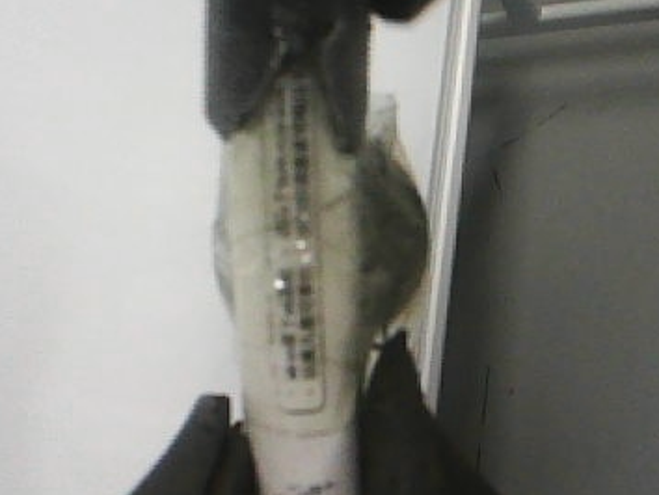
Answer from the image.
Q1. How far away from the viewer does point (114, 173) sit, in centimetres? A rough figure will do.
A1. 34

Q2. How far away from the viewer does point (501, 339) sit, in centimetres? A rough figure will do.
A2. 114

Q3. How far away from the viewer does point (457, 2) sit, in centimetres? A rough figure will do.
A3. 45

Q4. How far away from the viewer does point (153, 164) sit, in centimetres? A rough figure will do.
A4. 35

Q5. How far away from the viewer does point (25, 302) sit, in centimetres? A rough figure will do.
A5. 32

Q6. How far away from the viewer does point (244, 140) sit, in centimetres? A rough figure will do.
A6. 10

